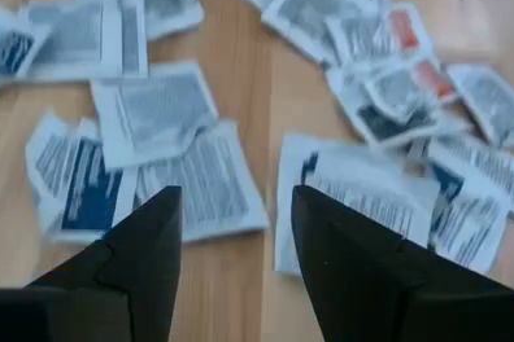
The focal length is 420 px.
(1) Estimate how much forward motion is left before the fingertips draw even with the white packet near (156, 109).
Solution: 7.5 cm
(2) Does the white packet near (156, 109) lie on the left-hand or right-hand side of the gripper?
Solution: left
